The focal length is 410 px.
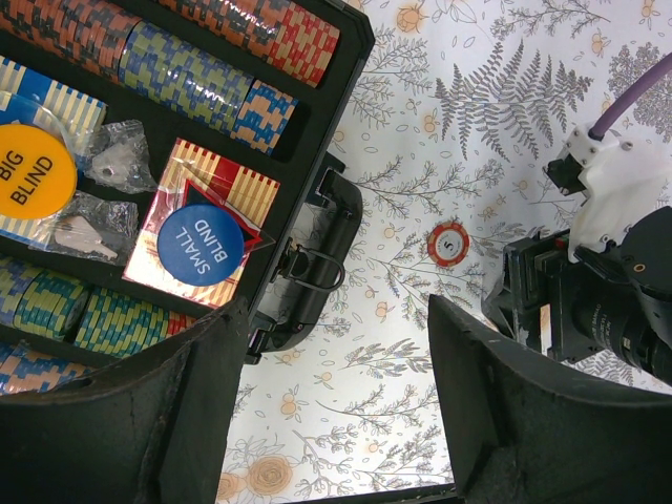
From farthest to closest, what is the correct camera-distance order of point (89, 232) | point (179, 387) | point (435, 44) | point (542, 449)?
point (435, 44)
point (89, 232)
point (179, 387)
point (542, 449)

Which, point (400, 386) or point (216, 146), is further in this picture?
point (400, 386)

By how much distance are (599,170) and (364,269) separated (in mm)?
183

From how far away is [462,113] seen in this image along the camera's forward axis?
0.346 meters

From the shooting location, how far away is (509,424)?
0.253 ft

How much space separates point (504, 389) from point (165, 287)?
0.222 m

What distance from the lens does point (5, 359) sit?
23.6cm

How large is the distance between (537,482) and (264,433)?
32.2cm

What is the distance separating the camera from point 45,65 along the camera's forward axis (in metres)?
0.223

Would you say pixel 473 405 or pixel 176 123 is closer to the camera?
pixel 473 405

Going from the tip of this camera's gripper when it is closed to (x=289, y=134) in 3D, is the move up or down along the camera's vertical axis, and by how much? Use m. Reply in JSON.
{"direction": "up", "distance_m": 0.095}

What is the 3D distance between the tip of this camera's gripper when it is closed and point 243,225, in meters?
0.122

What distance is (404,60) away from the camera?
0.326 m

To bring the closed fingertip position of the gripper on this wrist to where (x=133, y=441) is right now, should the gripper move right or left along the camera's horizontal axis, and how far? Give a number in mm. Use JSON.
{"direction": "left", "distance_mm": 33}

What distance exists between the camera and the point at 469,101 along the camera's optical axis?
346 millimetres

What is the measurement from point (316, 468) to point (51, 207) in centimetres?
30.0

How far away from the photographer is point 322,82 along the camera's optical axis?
26.2 centimetres

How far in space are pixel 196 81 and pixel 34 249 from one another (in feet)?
0.428

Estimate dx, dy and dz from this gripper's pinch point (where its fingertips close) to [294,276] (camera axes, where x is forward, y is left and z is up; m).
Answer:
(0.150, 0.033, 0.003)

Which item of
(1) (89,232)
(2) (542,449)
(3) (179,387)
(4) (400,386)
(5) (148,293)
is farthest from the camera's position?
(4) (400,386)

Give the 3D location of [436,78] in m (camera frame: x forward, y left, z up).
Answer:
(0.335, -0.077, 0.143)

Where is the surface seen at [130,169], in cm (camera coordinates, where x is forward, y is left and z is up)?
(23.3, 12.1, 4.8)

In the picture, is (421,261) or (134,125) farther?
(421,261)

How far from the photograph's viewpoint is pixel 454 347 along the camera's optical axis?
114 mm

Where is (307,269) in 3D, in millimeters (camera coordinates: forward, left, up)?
(297, 25, -12)

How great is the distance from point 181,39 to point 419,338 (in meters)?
0.294

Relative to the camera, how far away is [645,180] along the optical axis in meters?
0.235
